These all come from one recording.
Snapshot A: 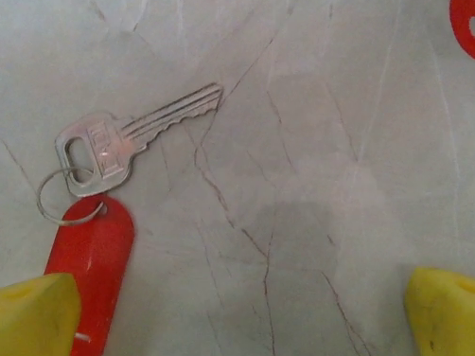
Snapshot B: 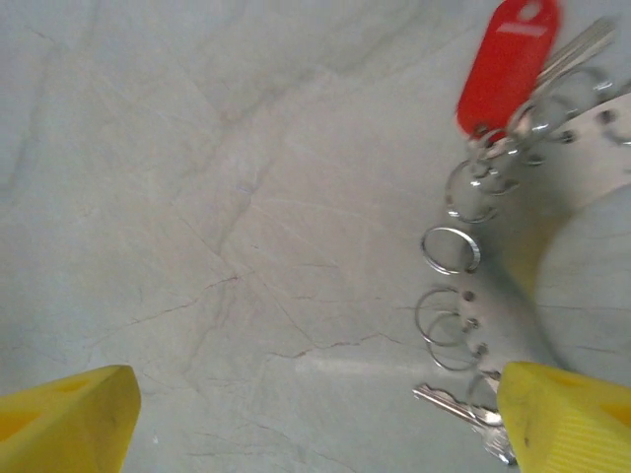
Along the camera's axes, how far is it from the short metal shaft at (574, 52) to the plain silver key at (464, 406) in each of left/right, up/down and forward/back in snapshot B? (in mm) left 19 millimeters / down 134 millimeters / forward 43 millimeters
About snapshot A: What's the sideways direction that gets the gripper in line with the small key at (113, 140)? left
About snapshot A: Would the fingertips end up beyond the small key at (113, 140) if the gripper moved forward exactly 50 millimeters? yes
